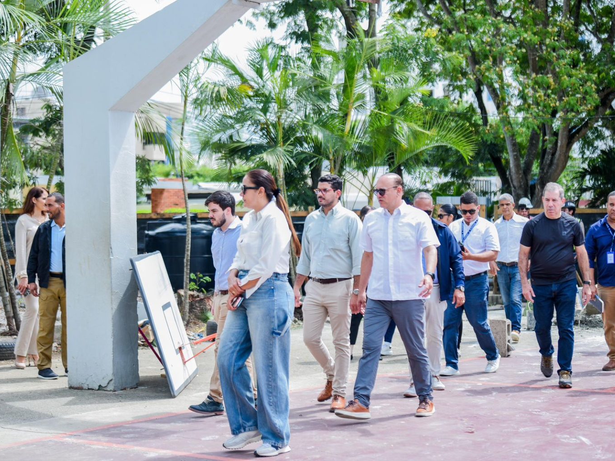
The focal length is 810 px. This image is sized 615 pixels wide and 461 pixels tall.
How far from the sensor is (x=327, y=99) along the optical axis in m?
14.0

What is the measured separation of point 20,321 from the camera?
11.2m

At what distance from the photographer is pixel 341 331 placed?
721 centimetres

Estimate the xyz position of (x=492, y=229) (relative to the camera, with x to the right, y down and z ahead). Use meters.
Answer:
(2.12, -0.02, 9.22)

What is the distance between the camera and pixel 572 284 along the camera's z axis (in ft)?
26.4

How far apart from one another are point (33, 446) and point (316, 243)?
291 cm

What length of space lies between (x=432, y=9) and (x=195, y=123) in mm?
11256

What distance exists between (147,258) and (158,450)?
270 centimetres

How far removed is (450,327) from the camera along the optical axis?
8857 millimetres

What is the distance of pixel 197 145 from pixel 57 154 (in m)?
2.22

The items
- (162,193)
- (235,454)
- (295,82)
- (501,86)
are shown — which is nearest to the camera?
(235,454)

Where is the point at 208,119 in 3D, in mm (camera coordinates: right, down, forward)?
(-1598, -1802, 13107)

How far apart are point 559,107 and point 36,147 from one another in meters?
12.0

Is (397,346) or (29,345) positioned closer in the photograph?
(29,345)

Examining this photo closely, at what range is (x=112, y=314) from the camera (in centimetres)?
773

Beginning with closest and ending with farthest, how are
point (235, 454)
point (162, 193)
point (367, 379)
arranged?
point (235, 454)
point (367, 379)
point (162, 193)

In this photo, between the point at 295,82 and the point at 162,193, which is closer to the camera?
the point at 295,82

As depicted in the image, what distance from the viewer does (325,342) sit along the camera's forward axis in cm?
1101

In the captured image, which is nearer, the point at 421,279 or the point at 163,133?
the point at 421,279

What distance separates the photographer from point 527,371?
8.97 meters

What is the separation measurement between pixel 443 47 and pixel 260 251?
13936mm

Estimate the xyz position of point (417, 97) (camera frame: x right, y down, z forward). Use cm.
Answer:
(211, -255, 1540)

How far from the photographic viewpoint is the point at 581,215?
63.6ft
